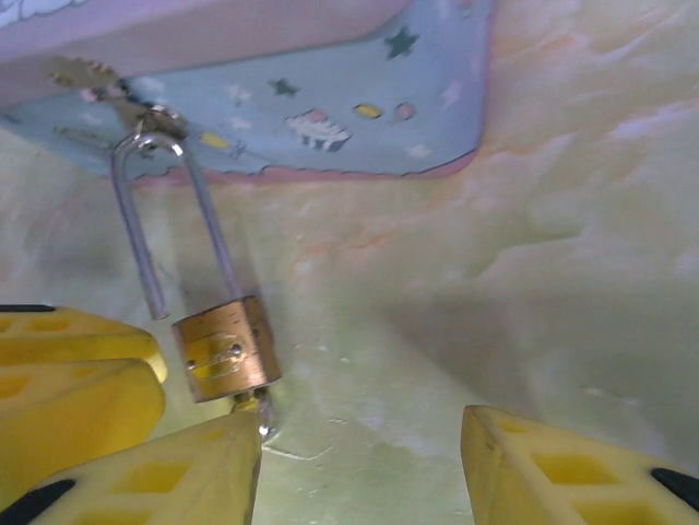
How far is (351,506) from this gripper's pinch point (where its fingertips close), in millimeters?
31

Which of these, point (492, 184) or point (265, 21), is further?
point (492, 184)

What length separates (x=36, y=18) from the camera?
100mm

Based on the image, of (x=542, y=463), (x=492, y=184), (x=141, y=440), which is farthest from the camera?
(x=492, y=184)

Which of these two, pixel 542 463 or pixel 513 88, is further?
pixel 513 88

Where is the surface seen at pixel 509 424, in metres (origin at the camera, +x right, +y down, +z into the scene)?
(0.030, 0.031, 0.081)

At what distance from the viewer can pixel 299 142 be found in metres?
0.121

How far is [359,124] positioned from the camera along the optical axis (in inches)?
4.14

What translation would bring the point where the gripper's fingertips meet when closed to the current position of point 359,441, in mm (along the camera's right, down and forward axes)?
(0, 11, 20)

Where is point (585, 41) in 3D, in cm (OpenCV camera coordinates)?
(6.6, -6.3, 11.9)

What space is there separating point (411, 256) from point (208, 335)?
0.206 ft

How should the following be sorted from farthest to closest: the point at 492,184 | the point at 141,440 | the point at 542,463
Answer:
the point at 492,184, the point at 141,440, the point at 542,463

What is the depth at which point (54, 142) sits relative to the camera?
0.159 metres

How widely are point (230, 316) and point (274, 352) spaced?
0.018 m

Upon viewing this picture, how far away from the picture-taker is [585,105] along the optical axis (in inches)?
4.47

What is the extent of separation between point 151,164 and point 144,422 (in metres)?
0.103

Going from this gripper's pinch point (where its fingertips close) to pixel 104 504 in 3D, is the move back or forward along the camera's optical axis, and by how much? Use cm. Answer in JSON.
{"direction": "back", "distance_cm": 3.4}

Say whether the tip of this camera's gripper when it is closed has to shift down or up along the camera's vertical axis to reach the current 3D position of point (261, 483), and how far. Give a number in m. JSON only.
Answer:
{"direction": "down", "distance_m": 0.027}

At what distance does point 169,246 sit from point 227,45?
0.103m

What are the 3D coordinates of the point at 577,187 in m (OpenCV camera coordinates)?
(0.058, -0.019, 0.108)

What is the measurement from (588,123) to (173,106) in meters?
0.111

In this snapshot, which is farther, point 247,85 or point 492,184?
point 492,184

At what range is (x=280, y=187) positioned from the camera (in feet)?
0.498

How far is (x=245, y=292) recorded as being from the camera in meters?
0.145

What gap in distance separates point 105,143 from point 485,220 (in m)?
0.132

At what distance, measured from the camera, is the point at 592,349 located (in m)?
0.096

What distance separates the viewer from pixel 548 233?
4.26 inches
